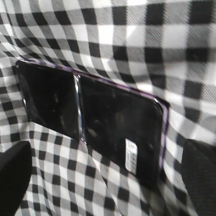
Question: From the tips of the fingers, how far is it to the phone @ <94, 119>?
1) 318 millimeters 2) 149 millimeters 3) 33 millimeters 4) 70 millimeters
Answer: 4) 70 millimeters

